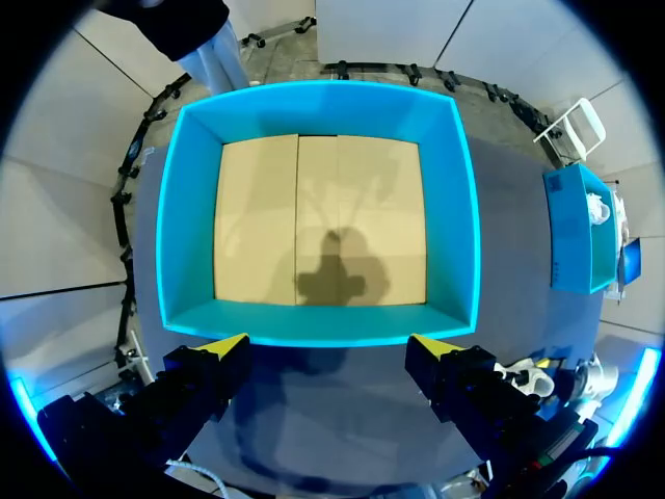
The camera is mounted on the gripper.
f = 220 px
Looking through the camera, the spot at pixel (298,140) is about 33.5 centimeters away.
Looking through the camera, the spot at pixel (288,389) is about 34.2 centimeters away.
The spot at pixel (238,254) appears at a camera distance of 33.8 centimeters.
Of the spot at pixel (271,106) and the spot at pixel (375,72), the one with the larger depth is the spot at pixel (375,72).
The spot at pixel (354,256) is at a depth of 34.2 centimeters.
